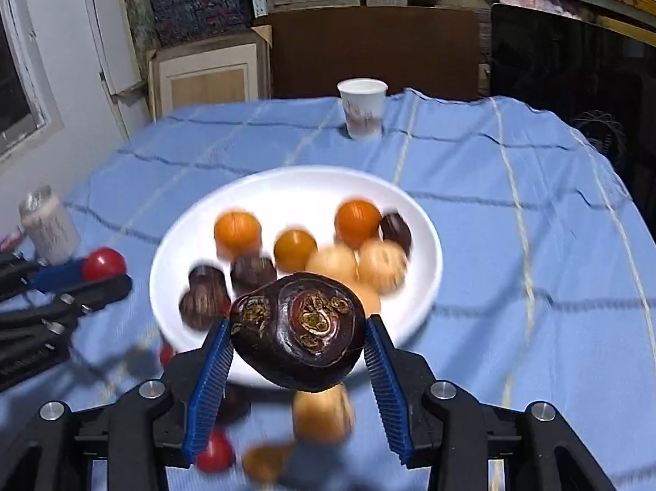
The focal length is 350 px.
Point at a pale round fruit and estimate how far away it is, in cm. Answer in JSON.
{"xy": [383, 261], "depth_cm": 27.1}
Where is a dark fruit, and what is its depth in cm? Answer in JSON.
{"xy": [298, 331], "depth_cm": 10.7}
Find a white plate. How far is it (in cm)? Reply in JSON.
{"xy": [298, 195], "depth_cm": 39.3}
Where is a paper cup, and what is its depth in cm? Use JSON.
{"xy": [361, 95], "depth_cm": 46.8}
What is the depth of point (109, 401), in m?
0.237
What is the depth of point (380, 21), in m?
1.117
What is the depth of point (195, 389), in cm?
7.8
